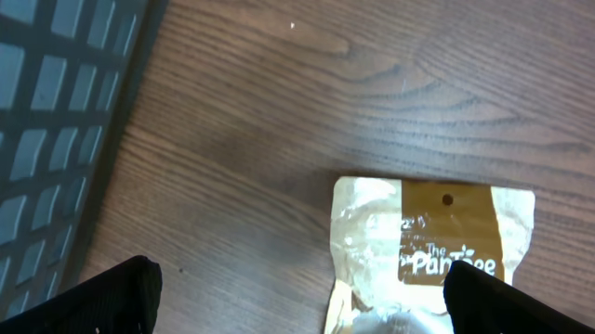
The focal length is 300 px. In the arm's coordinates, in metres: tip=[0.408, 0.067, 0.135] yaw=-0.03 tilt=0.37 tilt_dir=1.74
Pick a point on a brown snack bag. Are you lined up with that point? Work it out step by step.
Brown snack bag: pixel (412, 225)
Spot straight below the gripper: (310, 194)
Error right in the image ≈ 0.065 m
Error up in the image ≈ -0.010 m
Image right, in the arm's axes = (cos(yaw), sin(yaw)) = (cos(-0.03), sin(-0.03)) = (1.000, -0.030)
Image up, in the arm's axes = (-sin(yaw), cos(yaw)) = (0.030, 1.000)
Move = error right × image right + error up × image up = 0.065 × (1.000, -0.030) + (-0.010) × (0.030, 1.000) = (0.065, -0.012) m
Target = tip + move = (0.408, 0.067) + (0.065, -0.012) = (0.473, 0.055) m
Length of the move = √(0.065² + (-0.012)²) = 0.066 m
Lined up (within 0.02 m)? 0.066 ≥ 0.02, so no
